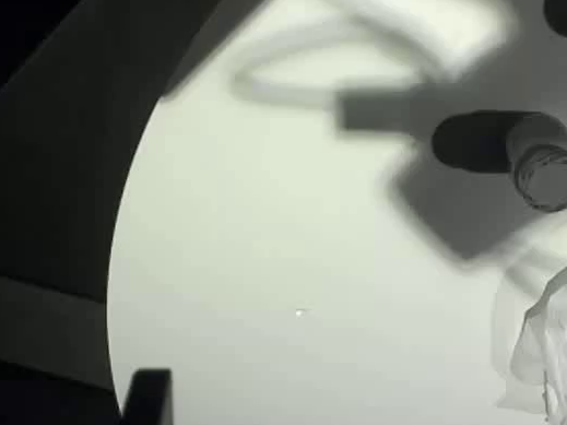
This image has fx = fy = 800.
Input: Nearer to camera: pixel (203, 373), or pixel (6, 346)?
Output: It looks like pixel (203, 373) is nearer.
Input: What depth would a depth sensor at the camera report for the counter seen at (290, 239)? Roughly is fine.
Output: The depth is 67 centimetres.
Input: How far off is pixel (160, 345) from whoever took this picture? Roughly is fine.
Output: It's 73 centimetres away.
